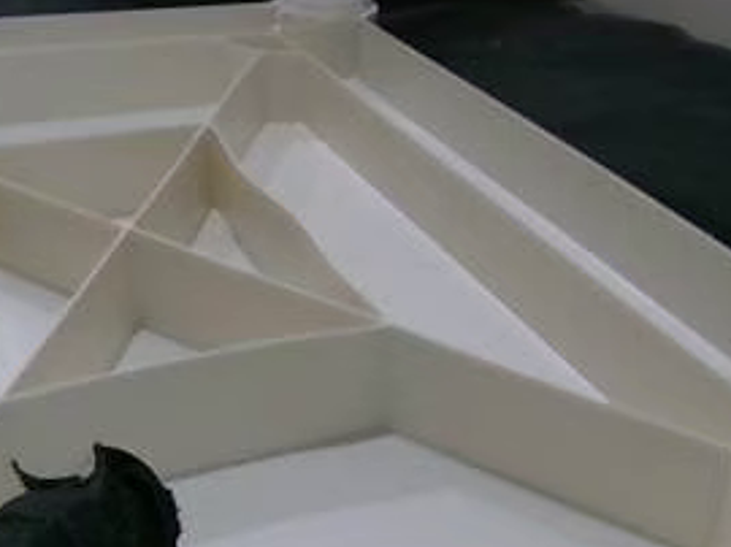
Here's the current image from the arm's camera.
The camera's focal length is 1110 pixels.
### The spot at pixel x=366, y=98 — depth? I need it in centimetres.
45.7 cm

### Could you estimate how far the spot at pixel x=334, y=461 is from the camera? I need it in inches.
10.6 in

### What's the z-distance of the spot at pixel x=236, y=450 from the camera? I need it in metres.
0.266 m

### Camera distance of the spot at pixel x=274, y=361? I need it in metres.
0.260 m

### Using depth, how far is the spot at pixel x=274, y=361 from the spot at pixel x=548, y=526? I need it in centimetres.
7.4 cm

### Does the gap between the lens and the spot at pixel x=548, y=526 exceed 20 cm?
yes

